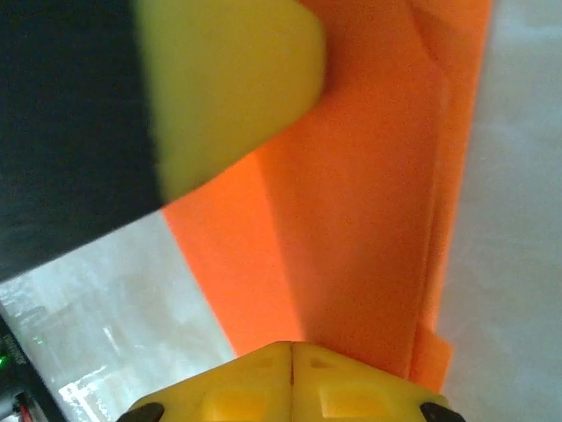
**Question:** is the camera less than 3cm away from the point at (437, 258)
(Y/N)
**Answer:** N

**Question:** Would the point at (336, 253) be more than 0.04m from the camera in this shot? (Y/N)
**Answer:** Y

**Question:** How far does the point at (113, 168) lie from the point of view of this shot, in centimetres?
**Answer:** 5.0cm

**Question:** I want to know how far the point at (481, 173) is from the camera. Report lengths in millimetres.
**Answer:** 64mm

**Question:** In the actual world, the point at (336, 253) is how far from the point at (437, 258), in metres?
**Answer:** 0.023m

